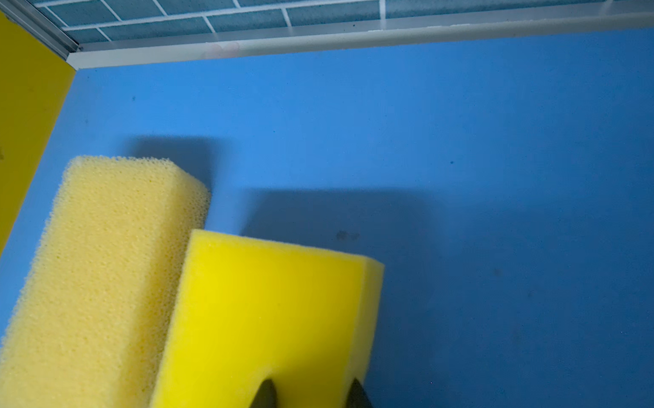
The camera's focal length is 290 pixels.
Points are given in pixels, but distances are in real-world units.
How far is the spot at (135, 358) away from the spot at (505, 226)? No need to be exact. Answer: approx. 15 cm
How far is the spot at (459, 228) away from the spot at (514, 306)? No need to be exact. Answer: approx. 3 cm
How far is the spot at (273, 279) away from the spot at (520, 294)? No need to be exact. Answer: approx. 9 cm
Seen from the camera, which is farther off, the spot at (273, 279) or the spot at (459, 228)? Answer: the spot at (459, 228)
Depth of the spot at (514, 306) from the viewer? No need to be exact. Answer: approx. 10 cm
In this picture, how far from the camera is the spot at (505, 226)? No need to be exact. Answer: approx. 11 cm
